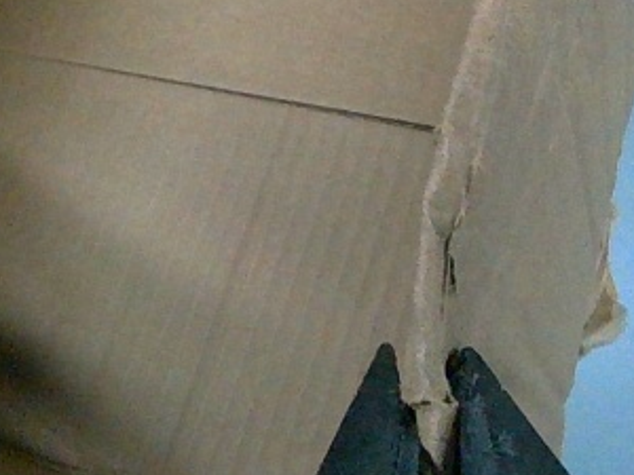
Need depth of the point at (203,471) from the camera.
10.8 in.

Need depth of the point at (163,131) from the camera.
12.7 in.

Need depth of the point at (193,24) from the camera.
13.3 in.

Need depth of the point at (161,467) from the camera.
10.9 in.

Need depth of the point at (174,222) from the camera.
12.1 in.

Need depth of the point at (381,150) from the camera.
11.5 in.

